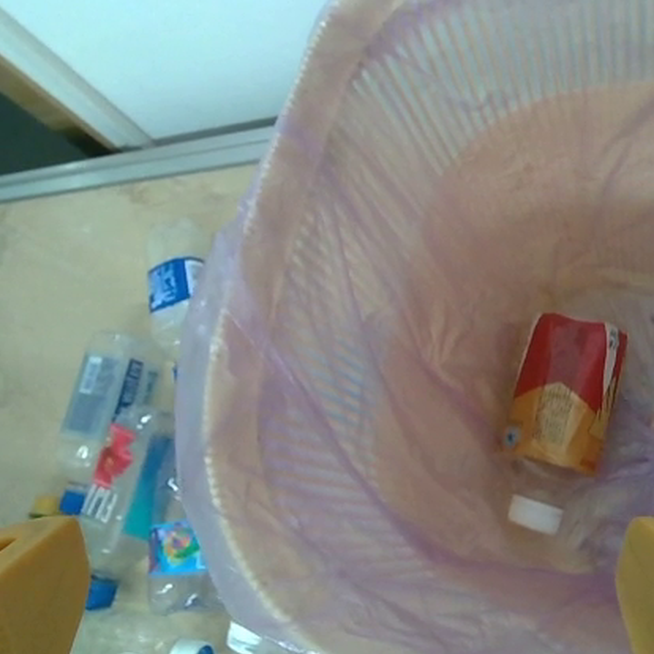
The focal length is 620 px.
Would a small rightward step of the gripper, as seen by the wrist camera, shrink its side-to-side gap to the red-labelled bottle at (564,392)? yes
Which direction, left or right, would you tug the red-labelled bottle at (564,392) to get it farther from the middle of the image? right
